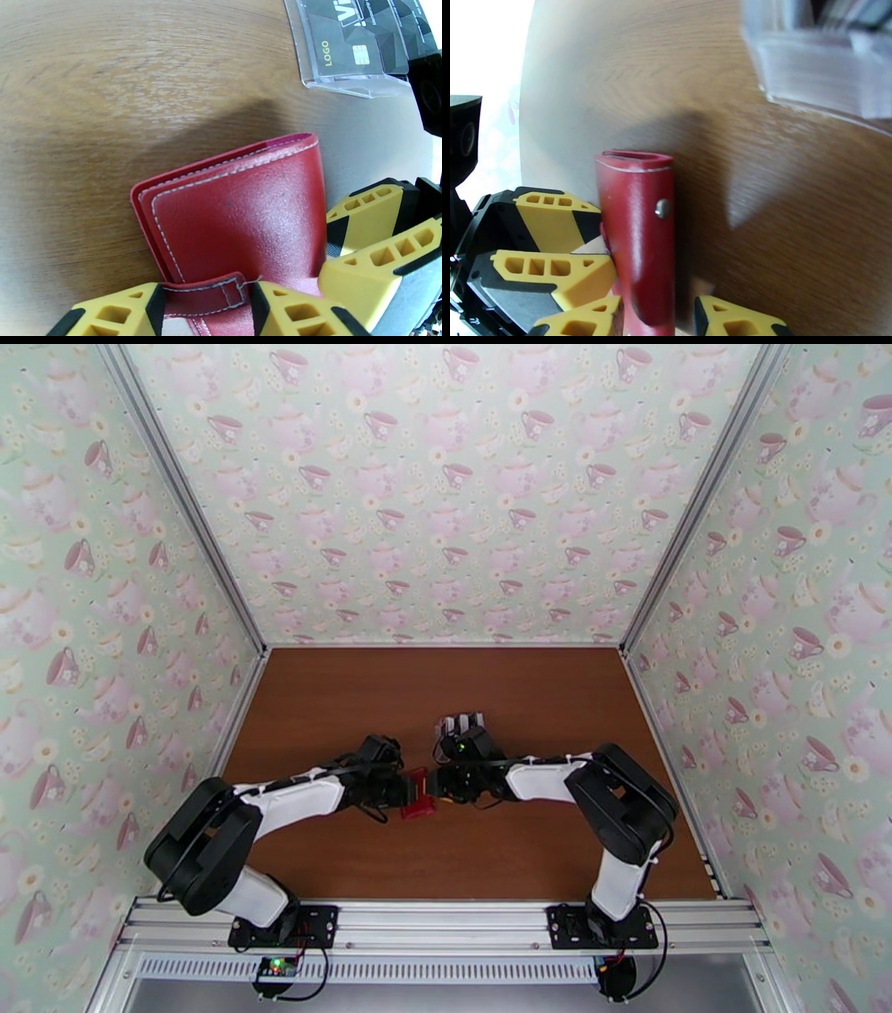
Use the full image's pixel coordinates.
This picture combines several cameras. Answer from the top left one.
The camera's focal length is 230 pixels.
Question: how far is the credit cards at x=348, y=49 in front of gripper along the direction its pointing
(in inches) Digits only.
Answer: 2.0

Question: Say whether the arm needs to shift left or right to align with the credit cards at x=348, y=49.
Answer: right

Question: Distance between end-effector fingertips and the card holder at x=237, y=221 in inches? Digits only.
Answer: 1.4

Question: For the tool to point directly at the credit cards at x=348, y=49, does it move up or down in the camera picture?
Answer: up

